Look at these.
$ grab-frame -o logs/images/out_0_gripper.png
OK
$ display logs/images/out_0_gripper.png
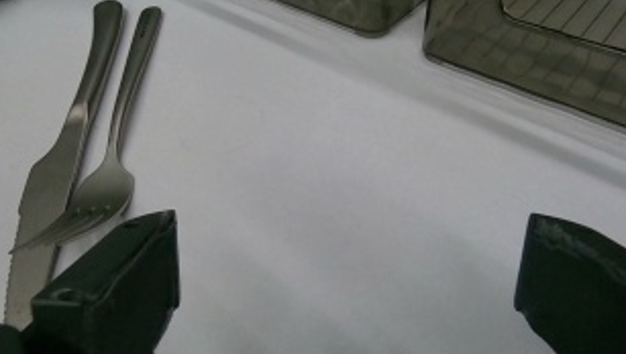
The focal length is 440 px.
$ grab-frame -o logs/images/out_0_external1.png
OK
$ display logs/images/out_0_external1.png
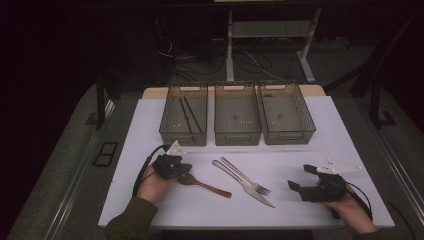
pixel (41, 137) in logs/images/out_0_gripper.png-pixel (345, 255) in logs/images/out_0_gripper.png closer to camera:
pixel (345, 255) in logs/images/out_0_gripper.png
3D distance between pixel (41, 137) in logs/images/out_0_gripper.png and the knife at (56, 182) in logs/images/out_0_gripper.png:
38mm
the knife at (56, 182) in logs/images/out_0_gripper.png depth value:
177mm
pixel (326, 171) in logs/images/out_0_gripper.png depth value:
174mm
